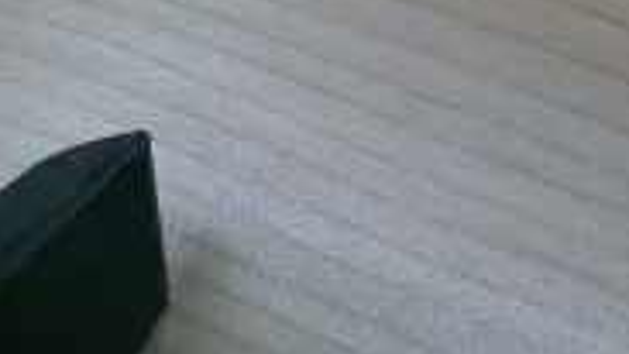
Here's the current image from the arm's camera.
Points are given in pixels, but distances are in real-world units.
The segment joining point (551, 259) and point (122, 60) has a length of 0.071m.
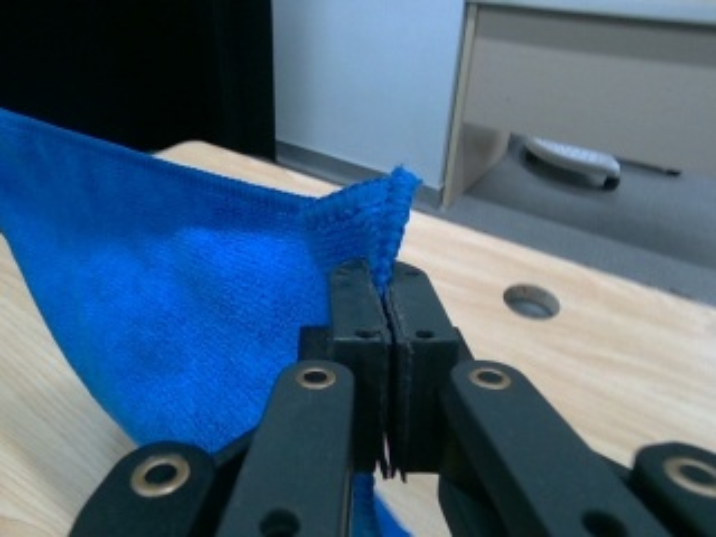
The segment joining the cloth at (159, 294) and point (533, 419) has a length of 0.159m.
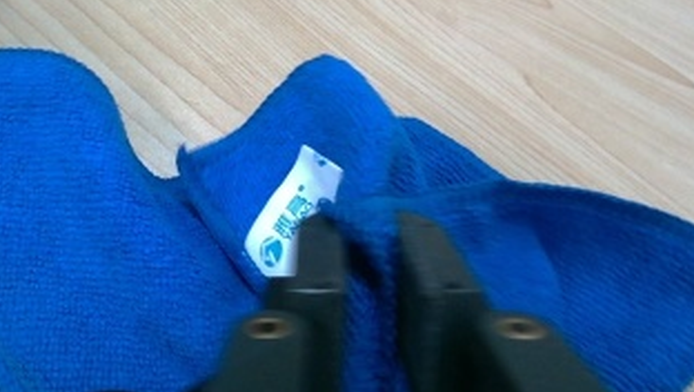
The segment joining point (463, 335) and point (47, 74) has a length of 0.114m.
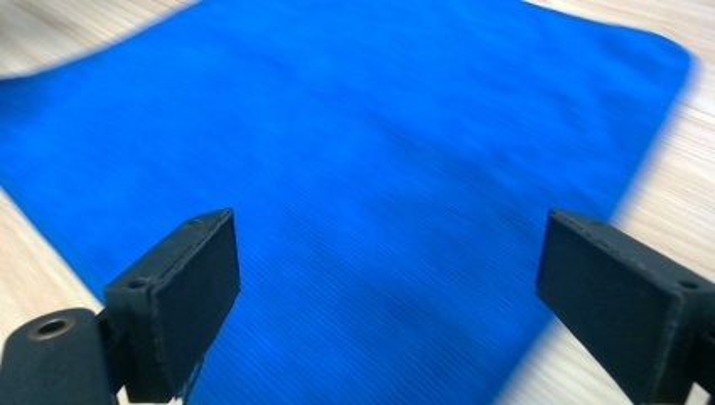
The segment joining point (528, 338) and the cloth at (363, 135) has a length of 0.117m.
